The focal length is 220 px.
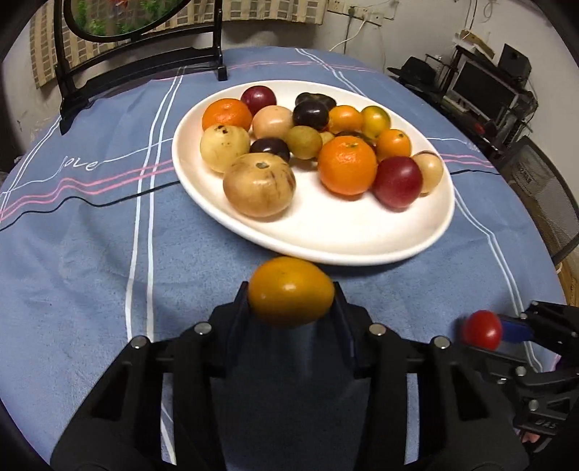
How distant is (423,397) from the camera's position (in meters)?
0.051

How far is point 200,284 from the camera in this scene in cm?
12.3

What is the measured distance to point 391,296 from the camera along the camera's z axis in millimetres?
129

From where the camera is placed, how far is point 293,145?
15.7 centimetres

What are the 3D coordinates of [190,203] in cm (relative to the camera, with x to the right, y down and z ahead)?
(-7.4, -2.0, 15.4)

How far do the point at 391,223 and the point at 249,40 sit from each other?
3.564 ft

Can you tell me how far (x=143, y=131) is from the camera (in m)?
0.204

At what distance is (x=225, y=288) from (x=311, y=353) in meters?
0.061

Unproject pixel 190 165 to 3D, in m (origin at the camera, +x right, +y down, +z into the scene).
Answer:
(-0.070, -0.046, 0.142)

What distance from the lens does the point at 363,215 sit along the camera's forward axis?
16.2 centimetres

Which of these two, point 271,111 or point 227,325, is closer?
point 227,325

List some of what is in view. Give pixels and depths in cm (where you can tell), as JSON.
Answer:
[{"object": "yellow-orange tomato", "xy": [290, 291], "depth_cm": 9.3}, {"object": "red tomato", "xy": [483, 329]}, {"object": "white plate", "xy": [362, 242], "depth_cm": 14.5}, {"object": "dark chair", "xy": [546, 195]}]

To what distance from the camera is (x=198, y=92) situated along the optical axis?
28.0cm

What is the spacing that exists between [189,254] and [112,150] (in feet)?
0.603

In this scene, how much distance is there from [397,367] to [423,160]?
0.544ft

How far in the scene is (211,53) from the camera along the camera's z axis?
1.039 ft

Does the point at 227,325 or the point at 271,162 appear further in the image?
the point at 271,162
